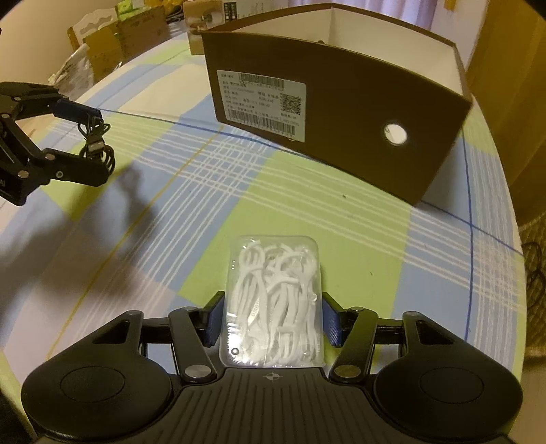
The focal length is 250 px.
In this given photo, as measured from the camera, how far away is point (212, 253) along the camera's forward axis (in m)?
0.194

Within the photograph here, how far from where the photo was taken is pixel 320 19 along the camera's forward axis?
0.330 meters

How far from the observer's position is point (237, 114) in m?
0.255

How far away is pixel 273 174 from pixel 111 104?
348 millimetres

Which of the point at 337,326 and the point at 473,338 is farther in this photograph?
the point at 473,338

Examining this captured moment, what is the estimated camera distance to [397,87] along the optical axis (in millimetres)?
144

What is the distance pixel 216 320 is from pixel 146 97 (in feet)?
1.285

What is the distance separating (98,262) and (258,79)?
219mm

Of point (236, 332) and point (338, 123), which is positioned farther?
point (338, 123)

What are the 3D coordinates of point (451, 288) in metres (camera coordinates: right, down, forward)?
(0.152, 0.044, 0.174)

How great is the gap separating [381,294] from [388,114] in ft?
0.449

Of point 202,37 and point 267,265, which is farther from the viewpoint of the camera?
point 202,37

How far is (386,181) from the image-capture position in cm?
21.8

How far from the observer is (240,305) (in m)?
0.128

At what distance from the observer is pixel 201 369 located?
58 mm

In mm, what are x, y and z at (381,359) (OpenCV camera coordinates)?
(68, 76, 136)

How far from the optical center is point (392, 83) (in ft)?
0.471
